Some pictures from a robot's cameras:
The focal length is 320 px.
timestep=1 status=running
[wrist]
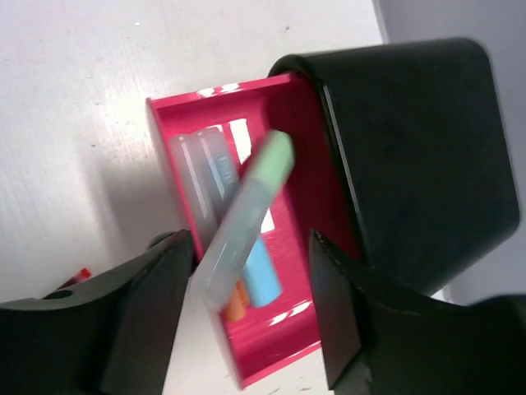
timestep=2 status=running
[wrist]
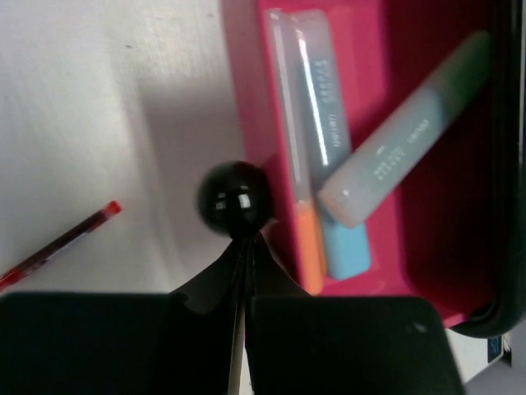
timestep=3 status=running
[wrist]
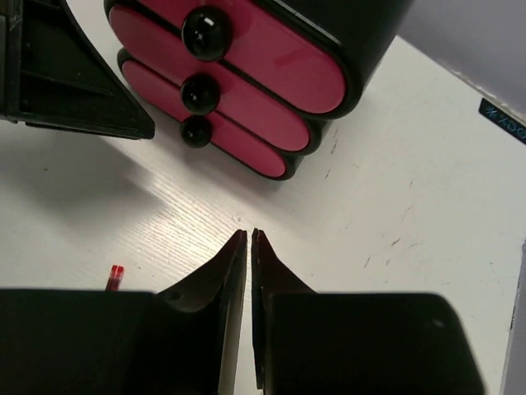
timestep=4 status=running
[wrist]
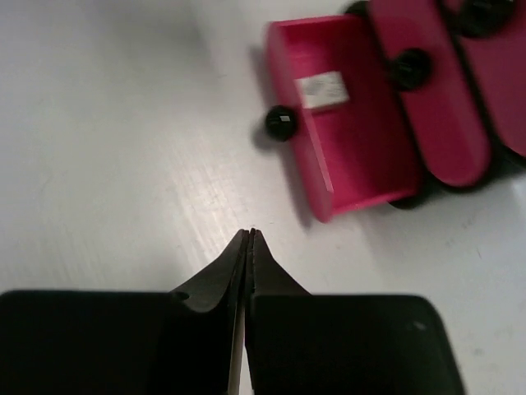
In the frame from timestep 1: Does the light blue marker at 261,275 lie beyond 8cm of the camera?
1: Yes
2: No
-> 1: Yes
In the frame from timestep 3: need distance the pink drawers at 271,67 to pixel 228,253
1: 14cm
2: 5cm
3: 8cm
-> 1: 14cm
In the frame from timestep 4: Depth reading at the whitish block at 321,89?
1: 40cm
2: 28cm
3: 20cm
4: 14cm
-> 2: 28cm
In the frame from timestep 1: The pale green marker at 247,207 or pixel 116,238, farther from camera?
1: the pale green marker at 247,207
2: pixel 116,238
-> 2: pixel 116,238
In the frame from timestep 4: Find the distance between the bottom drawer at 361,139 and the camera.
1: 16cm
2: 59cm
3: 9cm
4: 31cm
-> 4: 31cm
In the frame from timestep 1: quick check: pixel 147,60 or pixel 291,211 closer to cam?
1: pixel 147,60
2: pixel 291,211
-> 2: pixel 291,211
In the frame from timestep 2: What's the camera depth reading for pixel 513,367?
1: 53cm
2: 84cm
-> 1: 53cm
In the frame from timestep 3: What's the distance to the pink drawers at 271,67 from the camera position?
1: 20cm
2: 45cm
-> 1: 20cm
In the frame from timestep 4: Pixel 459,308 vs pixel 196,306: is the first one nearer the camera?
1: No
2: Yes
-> 1: No
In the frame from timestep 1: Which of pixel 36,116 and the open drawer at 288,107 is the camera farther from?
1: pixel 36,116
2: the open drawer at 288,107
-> 1: pixel 36,116
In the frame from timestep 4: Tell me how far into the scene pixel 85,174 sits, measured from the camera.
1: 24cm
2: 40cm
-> 1: 24cm
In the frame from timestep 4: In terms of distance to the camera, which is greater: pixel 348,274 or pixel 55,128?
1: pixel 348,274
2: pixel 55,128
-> 1: pixel 348,274
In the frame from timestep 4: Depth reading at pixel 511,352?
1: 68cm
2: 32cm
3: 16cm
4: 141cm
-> 2: 32cm
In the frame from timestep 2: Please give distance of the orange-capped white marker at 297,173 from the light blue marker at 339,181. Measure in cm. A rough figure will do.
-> 2cm
